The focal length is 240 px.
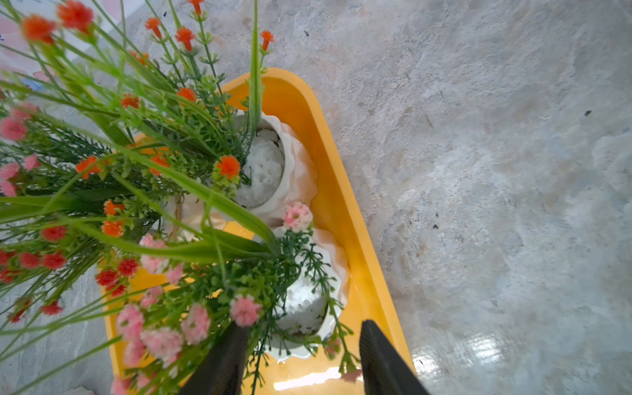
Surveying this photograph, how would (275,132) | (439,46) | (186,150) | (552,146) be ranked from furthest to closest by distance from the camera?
1. (439,46)
2. (552,146)
3. (275,132)
4. (186,150)

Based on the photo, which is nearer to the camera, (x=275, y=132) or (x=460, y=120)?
(x=275, y=132)

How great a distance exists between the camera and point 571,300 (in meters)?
0.201

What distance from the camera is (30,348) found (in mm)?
322

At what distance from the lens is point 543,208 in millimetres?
209

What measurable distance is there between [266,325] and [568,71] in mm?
304

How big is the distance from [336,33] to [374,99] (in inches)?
3.34

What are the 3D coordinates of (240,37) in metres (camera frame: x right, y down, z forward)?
(-0.095, -0.186, 0.291)

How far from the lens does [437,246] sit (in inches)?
8.83

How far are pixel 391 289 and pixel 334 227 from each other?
7.8 cm

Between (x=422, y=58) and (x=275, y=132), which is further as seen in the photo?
(x=422, y=58)

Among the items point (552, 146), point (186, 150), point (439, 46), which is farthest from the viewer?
point (439, 46)

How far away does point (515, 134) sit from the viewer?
21.7 cm

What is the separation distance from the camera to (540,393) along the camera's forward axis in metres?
0.200

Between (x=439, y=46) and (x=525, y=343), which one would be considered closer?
(x=525, y=343)

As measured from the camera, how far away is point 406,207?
0.232 metres

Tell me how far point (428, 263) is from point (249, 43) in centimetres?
30.5

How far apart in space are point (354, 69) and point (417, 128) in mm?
89

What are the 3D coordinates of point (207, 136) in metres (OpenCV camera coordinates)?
(-0.063, -0.033, 0.134)

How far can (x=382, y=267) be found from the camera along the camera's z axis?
0.761ft

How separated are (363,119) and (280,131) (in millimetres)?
104

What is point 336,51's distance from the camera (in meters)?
0.260

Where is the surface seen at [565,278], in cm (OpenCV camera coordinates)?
(20.4, 6.1, 20.2)
